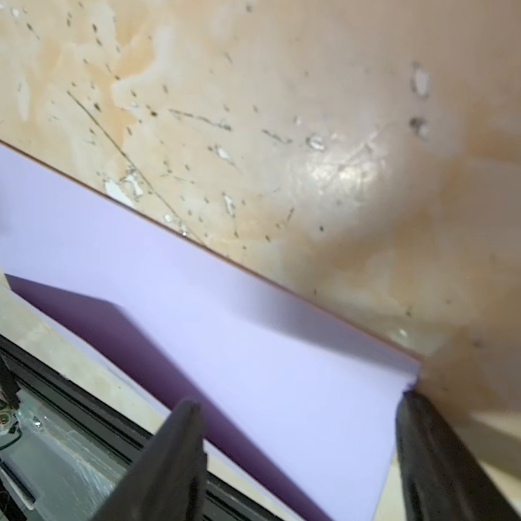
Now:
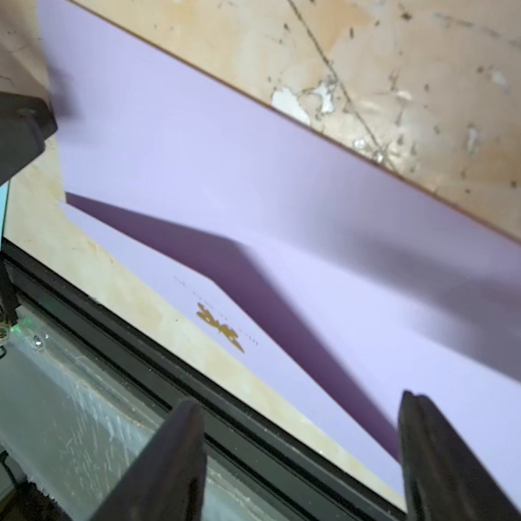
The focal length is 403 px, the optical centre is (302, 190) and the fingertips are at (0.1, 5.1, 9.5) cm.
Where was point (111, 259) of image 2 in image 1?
[60, 337]
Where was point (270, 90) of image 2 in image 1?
[101, 182]
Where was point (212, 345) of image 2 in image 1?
[148, 406]
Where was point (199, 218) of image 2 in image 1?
[85, 285]
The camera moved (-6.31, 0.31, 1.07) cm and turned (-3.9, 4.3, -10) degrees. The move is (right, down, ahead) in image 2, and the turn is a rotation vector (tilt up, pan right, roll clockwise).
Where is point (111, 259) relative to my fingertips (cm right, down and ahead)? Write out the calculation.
Same point in image 1: (60, 337)
Lens distortion: small
With the camera's turn undone = (60, 337) rotated by (3.9, -4.3, 10) degrees = (1, 266)
Shift in x = 1 - 111 = -110 px
Pixels from centre = 1 - 302 = -301 px
Depth = (focal length * move right - pixels from centre * move ahead) / shift = (403 * (-6.31) - (-301) * 1.07) / (-110) = (-2542.93 - (-322.07)) / (-110) = -2220.86 / (-110) = 20.2 cm
Right of the camera: about -9.5 cm
Down from the camera: about 3.2 cm
Offset = (right, down, depth) - fingertips = (-9.5, 3.2, 20.2) - (0.1, 5.1, 9.5) = (-9.6, -1.9, 10.7) cm
Between the fingers? no
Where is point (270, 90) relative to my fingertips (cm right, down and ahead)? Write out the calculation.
Same point in image 1: (101, 182)
Lens distortion: small
With the camera's turn undone = (101, 182) rotated by (3.9, -4.3, 10) degrees = (67, 114)
Shift in x = 67 - 270 = -203 px
Pixels from centre = 67 - 302 = -235 px
Depth = (focal length * move right - pixels from centre * move ahead) / shift = (403 * (-6.31) - (-235) * 1.07) / (-203) = (-2542.93 - (-251.45)) / (-203) = -2291.48 / (-203) = 11.3 cm
Right of the camera: about -0.9 cm
Down from the camera: about -2.6 cm
Offset = (right, down, depth) - fingertips = (-0.9, -2.6, 11.3) - (0.1, 5.1, 9.5) = (-1.0, -7.7, 1.8) cm
Between the fingers? no
